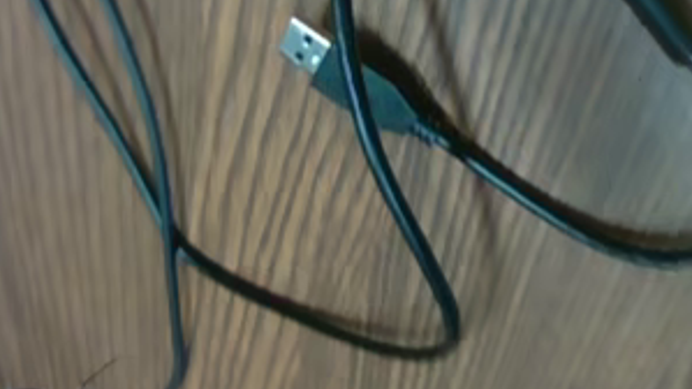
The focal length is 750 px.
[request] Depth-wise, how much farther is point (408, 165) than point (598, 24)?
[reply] 4.8 centimetres
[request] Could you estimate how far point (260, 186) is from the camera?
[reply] 24.9 centimetres
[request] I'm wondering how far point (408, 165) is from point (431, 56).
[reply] 3.4 centimetres
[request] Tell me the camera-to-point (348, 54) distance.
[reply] 19.2 centimetres
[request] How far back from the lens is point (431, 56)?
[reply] 19.2 centimetres
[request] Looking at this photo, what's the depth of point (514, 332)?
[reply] 21.8 centimetres
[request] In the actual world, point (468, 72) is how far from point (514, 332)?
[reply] 7.9 centimetres
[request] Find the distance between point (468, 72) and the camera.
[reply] 18.8 centimetres
